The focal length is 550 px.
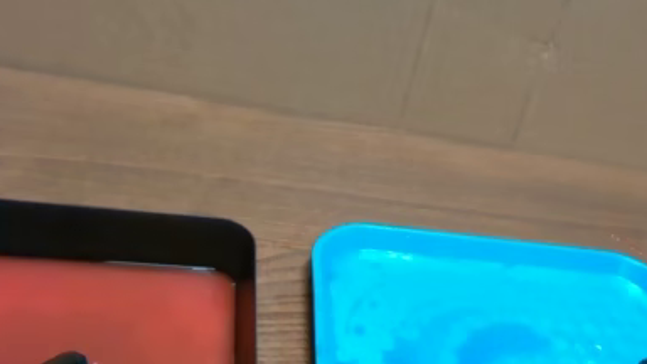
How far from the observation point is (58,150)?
0.463m

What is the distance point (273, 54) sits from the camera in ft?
1.937

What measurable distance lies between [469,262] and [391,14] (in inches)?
11.21

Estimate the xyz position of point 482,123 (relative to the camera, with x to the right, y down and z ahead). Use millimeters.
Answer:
(189, -69, 638)

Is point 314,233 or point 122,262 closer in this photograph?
point 122,262

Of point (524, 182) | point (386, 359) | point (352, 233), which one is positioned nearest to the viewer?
point (386, 359)

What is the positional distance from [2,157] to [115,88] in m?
0.170

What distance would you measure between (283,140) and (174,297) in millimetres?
251

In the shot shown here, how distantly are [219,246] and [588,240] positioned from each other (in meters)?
0.349

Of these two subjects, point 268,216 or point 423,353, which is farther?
point 268,216

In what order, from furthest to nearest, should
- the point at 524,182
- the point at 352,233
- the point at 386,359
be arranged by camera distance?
the point at 524,182 → the point at 352,233 → the point at 386,359

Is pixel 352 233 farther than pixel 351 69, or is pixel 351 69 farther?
pixel 351 69

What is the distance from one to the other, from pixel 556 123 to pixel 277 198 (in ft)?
1.232

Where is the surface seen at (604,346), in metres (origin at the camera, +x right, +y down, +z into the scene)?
(0.197, 0.116, 0.369)

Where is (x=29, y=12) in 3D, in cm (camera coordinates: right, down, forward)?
(-29.0, -16.8, 56.2)

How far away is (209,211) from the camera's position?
430 mm

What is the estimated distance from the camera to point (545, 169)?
0.620 m

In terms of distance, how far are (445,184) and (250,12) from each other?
0.265 m

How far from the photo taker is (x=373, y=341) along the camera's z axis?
0.336m

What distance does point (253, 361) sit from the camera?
0.273 m

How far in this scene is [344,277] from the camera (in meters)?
0.385

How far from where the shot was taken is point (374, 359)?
0.324 meters

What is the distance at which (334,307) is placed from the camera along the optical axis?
356mm
